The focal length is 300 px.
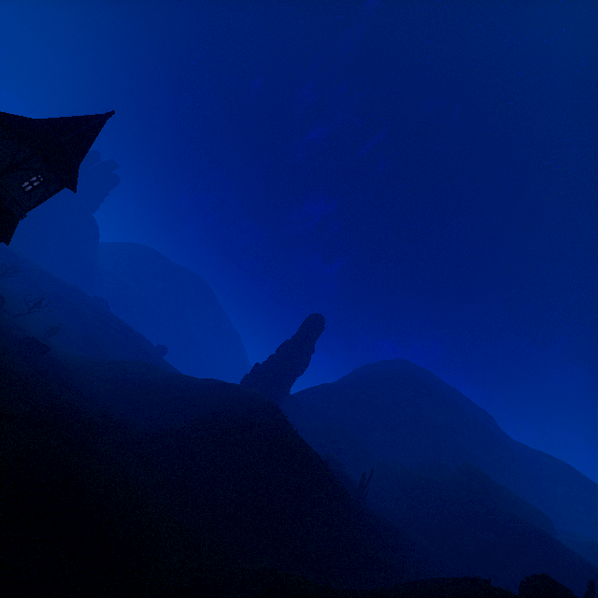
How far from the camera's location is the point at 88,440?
2400cm

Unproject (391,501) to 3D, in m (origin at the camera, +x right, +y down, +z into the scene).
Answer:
(16.33, 35.90, 53.06)

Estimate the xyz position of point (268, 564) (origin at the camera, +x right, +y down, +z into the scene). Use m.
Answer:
(-2.43, 21.30, 23.95)

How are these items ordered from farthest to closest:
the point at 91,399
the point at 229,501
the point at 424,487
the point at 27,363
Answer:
the point at 424,487 > the point at 91,399 > the point at 27,363 > the point at 229,501

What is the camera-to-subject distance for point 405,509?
5038 centimetres

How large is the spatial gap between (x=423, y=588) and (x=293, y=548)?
11.2 meters

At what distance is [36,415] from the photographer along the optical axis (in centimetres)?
2189

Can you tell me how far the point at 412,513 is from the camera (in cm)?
4922

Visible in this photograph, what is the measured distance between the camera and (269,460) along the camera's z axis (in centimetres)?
3309

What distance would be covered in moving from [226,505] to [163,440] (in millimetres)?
11332

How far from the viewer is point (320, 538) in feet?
92.9

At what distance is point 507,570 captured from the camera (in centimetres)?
3916

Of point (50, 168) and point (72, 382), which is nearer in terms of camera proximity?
point (50, 168)

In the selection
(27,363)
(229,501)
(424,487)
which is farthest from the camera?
(424,487)

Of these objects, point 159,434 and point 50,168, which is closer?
point 50,168

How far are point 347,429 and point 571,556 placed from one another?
4569 centimetres

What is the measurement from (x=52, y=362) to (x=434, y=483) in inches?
2644

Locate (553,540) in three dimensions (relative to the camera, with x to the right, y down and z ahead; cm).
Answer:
(3702, 3511, 4347)

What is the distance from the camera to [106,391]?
1880 inches

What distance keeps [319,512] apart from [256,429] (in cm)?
1258

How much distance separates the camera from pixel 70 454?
1938 cm

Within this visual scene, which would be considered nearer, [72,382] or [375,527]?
[375,527]

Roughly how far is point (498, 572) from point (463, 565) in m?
4.20
